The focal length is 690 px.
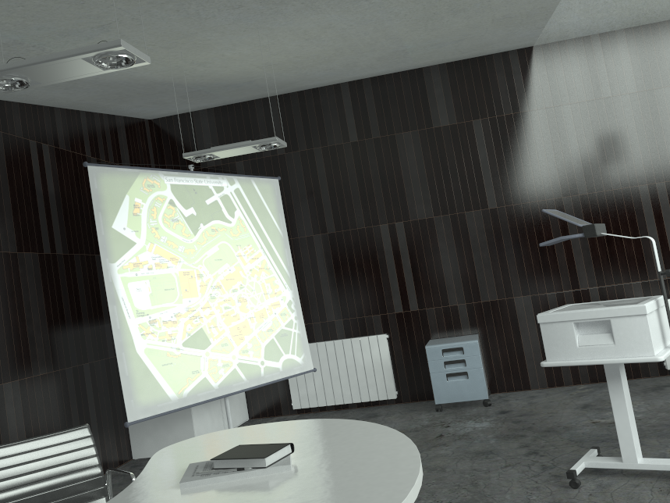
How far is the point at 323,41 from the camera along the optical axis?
484 cm

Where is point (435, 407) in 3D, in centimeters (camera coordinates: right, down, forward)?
(89, 138, 615)

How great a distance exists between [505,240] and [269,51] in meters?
3.01

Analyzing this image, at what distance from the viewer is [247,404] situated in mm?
7132

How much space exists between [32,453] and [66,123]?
354cm

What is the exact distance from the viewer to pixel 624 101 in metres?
6.43

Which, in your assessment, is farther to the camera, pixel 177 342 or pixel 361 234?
pixel 361 234

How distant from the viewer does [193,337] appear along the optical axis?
5265 millimetres

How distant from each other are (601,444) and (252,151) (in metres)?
2.89

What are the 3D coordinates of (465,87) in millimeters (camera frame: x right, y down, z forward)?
(1283, -1610, 6755)

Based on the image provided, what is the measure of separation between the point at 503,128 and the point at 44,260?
425 centimetres

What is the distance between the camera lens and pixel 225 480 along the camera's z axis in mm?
1889

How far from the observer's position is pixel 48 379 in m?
5.06

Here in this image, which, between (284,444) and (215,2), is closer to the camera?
(284,444)

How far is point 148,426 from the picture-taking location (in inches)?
234

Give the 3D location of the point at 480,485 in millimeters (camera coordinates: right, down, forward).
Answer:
(826, 1329, 3947)

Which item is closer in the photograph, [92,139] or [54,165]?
[54,165]

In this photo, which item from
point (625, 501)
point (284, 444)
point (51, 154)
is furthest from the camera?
point (51, 154)

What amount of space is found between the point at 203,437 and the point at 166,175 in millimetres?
3170

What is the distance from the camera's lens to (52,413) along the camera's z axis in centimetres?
505

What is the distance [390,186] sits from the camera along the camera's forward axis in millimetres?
6849

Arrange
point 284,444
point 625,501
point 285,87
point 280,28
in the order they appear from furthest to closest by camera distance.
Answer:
point 285,87 → point 280,28 → point 625,501 → point 284,444

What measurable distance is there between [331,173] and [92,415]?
10.4 ft
